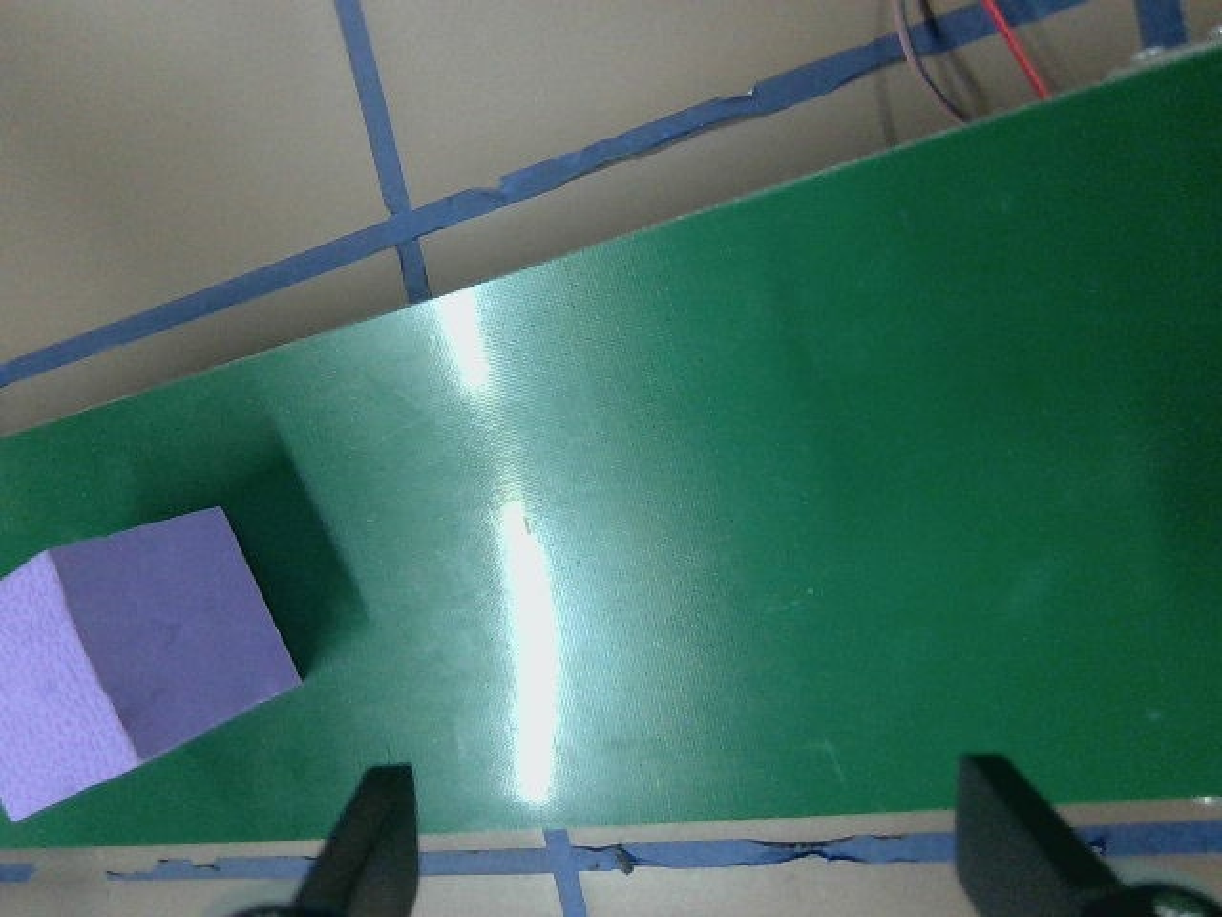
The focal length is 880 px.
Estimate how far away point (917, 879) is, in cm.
28.6
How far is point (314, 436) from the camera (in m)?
0.252
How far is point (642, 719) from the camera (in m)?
0.230
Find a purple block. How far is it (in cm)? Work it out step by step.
Location: (138, 631)
Opposite edges: (61, 546), (156, 753)
Apparent span = sqrt((156 - 61)**2 + (753 - 546)**2) = 228 px
True span ~ 5.8 cm
Distance = focal length * true span / apparent span = 880 * 5.8 / 228 = 22.4 cm
